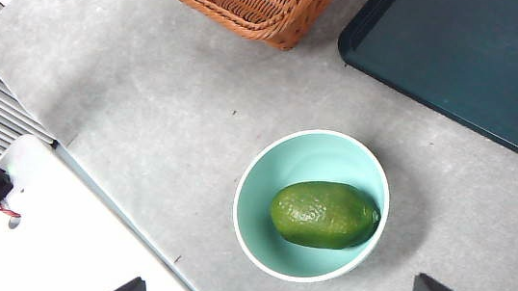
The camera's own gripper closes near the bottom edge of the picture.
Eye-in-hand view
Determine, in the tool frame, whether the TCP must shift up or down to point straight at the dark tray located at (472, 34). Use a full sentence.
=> For pointing at the dark tray located at (472, 34), the required vertical shift in the tool frame is up.
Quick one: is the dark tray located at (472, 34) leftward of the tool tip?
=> no
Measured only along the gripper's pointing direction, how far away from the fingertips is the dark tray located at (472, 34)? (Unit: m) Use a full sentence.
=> The approach-axis offset between the TCP and the dark tray located at (472, 34) is 0.300 meters.
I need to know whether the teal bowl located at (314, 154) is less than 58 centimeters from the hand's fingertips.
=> yes
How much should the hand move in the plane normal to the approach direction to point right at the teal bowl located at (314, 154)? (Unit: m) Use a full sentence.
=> The sideways and vertical offset from the gripper's axis to the teal bowl located at (314, 154) is 0.028 meters right and 0.035 meters down.
